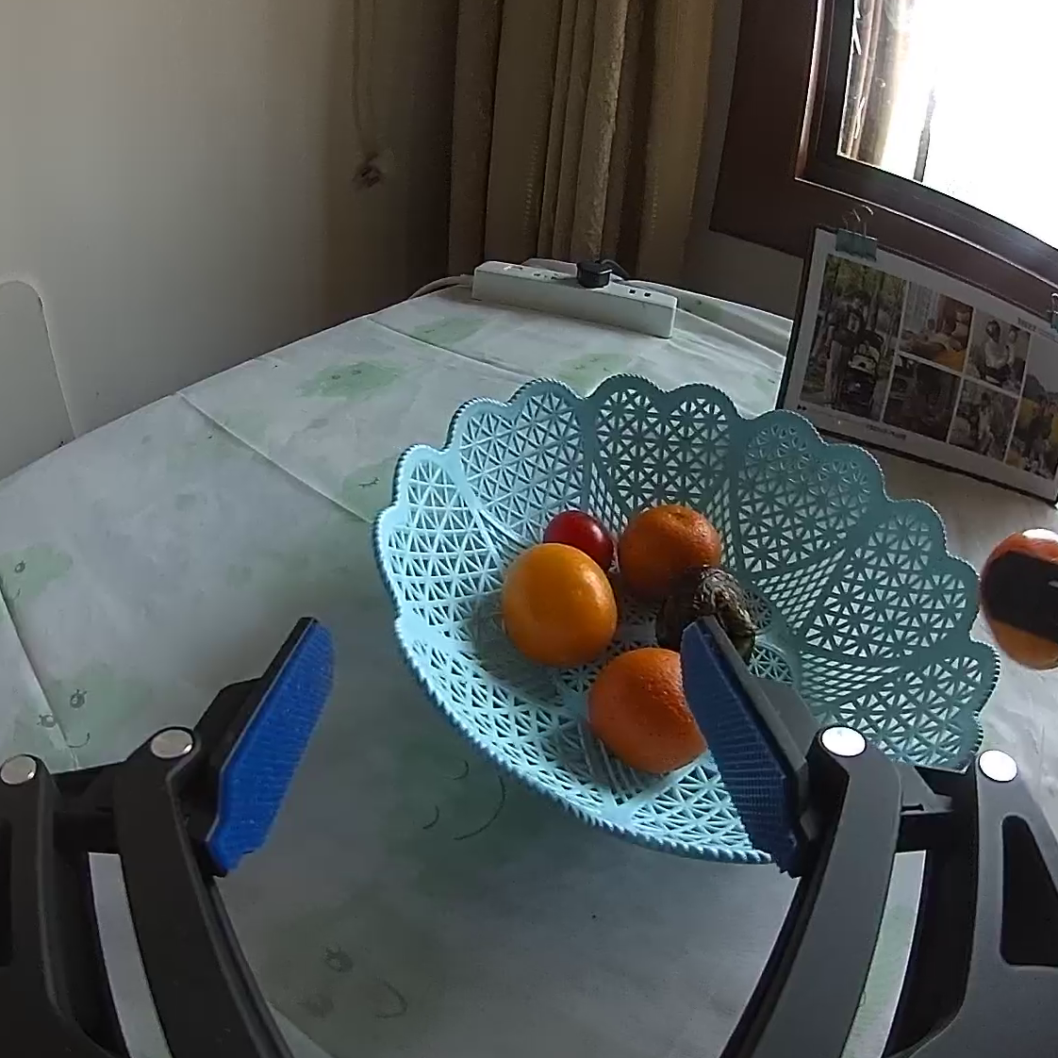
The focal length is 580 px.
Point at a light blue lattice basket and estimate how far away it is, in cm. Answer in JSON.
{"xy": [851, 576], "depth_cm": 21.1}
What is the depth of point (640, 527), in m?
0.211
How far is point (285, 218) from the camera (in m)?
0.644
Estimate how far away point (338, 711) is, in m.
0.171
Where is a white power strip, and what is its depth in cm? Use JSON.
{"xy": [636, 308], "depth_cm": 48.2}
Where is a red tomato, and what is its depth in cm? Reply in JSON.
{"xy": [563, 525], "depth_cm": 21.9}
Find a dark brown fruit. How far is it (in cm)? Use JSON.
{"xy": [704, 593], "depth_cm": 17.7}
